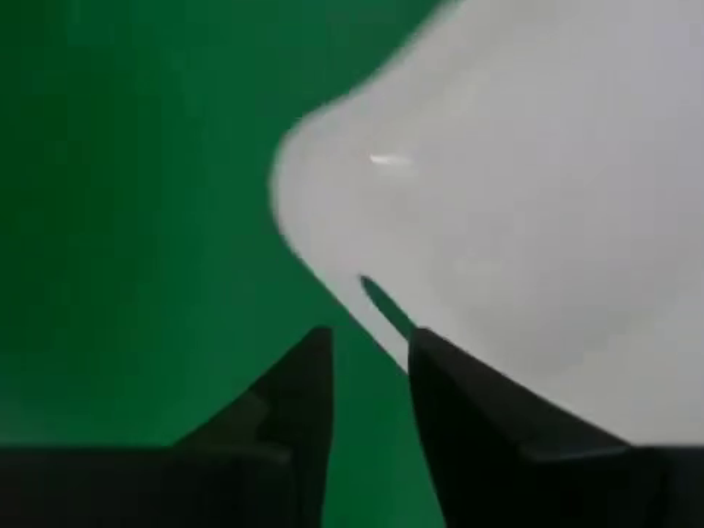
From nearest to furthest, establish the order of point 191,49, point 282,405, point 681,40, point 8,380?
point 282,405 → point 681,40 → point 191,49 → point 8,380

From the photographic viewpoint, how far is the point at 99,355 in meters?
0.229

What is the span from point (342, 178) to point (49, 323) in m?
0.166

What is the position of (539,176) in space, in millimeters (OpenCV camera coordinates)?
(70, -33, 183)

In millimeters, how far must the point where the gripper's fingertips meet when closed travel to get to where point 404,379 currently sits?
105

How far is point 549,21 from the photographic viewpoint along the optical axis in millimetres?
171

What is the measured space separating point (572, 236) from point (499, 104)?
0.058m

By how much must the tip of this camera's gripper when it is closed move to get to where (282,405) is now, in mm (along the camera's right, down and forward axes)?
(-15, 0, -42)

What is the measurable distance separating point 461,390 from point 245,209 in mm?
149

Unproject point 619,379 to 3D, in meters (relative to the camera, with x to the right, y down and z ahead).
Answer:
(0.108, 0.047, 0.196)

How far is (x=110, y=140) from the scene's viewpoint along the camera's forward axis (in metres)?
0.204

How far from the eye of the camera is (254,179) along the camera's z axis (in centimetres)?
19.9

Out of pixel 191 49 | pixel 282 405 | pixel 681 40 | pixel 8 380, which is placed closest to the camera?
pixel 282 405

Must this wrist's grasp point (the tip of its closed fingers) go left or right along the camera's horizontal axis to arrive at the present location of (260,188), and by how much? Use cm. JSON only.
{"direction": "left", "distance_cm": 4.4}

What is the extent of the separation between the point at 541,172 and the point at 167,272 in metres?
0.164

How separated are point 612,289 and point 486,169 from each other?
68 millimetres

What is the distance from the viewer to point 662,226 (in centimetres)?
18.1

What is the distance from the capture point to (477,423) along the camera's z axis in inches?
2.69

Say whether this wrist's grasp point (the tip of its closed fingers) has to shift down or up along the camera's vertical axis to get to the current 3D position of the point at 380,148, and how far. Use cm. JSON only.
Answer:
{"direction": "up", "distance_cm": 6.5}

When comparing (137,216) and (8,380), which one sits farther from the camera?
(8,380)

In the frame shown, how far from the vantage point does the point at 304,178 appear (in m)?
0.196

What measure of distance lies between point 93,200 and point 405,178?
14.1 centimetres

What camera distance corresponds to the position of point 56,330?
0.230m

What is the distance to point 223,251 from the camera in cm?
20.8

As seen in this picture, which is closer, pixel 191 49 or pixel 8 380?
pixel 191 49

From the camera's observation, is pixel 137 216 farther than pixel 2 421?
No

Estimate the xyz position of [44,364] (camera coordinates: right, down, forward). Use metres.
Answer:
(-0.159, 0.052, 0.235)
